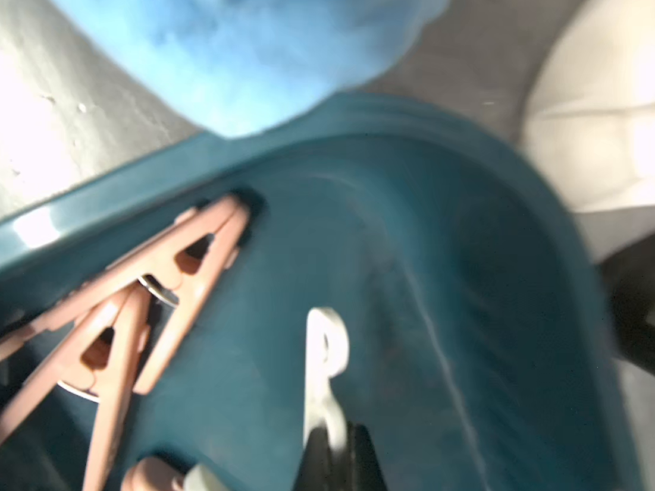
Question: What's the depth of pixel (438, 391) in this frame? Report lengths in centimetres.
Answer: ~15.0 centimetres

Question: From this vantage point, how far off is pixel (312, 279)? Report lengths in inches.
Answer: ~5.1 inches

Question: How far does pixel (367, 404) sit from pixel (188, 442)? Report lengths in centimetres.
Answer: ~6.1 centimetres

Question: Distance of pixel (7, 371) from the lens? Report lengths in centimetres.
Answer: ~11.6 centimetres

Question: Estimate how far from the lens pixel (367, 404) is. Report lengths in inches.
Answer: ~5.7 inches

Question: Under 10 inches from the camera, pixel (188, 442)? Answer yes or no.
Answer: yes

